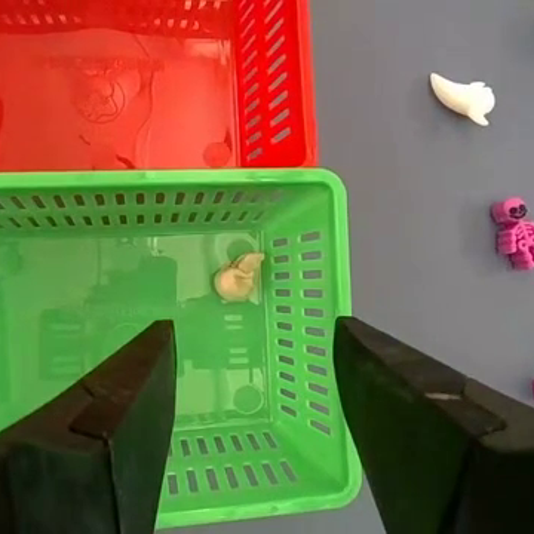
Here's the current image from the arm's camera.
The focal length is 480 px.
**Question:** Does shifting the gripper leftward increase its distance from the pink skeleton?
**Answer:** yes

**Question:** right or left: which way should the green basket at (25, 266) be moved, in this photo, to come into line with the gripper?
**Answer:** right

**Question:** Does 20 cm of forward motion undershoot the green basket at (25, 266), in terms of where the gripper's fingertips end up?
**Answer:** no

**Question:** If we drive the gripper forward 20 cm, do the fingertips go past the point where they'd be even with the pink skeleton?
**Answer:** yes

